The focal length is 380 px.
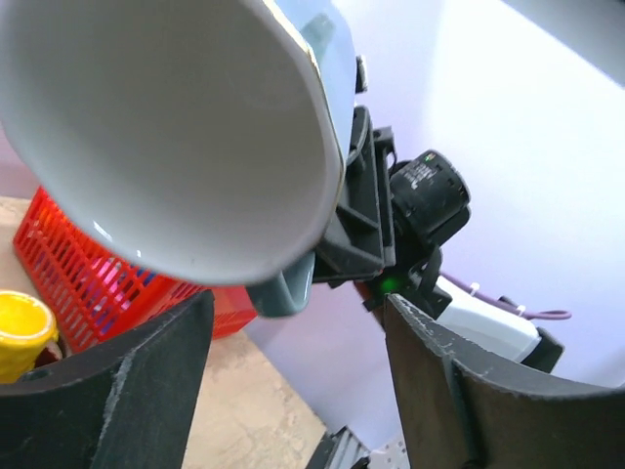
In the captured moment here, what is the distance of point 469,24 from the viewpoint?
0.781 metres

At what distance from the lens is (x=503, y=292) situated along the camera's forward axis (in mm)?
775

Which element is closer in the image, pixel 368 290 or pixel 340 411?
pixel 368 290

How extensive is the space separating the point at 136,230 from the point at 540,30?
3.001 feet

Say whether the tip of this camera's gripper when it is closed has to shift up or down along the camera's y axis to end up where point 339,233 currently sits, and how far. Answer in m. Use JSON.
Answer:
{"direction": "up", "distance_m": 0.027}

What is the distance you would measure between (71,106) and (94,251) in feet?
1.562

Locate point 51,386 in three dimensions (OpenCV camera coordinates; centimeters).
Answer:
(-4.5, 2.5, 6.3)

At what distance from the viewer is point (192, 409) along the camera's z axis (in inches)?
4.95

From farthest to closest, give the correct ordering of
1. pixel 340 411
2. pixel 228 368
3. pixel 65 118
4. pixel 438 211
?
pixel 340 411, pixel 228 368, pixel 438 211, pixel 65 118

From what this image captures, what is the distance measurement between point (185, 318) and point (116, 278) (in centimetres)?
44.8

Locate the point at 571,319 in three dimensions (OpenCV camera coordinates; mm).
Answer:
(502, 161, 746)

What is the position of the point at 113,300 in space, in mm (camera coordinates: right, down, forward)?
(-271, 83, 498)

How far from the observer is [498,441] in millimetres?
59

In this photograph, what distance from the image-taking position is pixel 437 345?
0.092 metres

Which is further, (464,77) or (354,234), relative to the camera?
(464,77)

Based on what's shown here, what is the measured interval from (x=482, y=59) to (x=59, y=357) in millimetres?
896

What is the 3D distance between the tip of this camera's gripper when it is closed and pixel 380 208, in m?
0.102

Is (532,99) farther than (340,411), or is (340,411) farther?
(340,411)

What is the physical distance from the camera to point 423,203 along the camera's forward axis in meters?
0.289

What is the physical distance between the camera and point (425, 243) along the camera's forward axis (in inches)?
12.33

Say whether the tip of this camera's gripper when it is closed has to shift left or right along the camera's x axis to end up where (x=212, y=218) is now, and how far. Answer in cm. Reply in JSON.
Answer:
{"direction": "left", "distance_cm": 2.5}

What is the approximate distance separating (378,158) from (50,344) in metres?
0.488

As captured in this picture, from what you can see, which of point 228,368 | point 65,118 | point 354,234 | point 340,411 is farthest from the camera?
point 340,411

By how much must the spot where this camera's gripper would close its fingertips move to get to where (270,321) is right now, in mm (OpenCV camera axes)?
(-113, 185, 798)

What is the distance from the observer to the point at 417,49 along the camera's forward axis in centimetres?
80.3

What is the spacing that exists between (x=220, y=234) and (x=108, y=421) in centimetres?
5.7

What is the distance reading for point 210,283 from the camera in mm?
112
